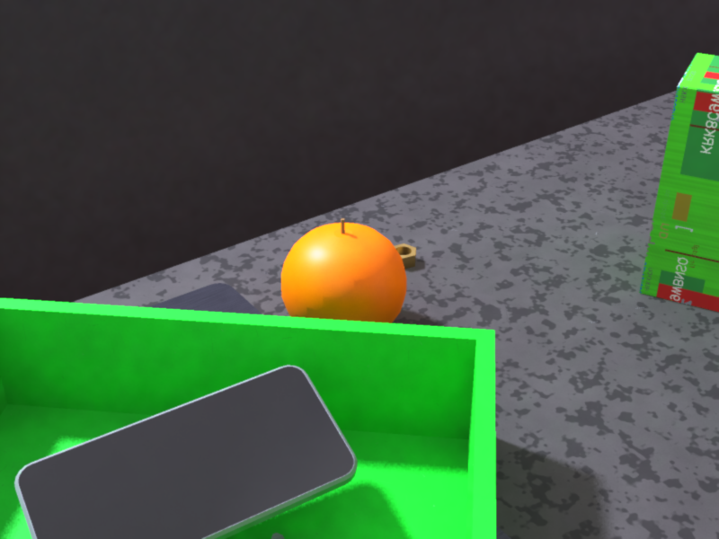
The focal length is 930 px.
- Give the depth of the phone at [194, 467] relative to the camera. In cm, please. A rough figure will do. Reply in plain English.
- That's 45 centimetres.
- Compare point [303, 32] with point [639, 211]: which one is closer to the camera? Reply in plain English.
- That would be point [639, 211].
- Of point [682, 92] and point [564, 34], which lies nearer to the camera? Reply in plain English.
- Point [682, 92] is the nearer one.
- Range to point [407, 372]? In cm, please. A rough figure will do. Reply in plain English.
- 52 centimetres from the camera.
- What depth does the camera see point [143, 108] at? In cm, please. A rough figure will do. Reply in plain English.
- I'd estimate 94 centimetres.
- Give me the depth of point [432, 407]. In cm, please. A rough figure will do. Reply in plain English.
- I'd say 53 centimetres.
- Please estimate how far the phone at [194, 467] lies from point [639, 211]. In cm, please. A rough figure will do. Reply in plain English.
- Around 48 centimetres, point to point.
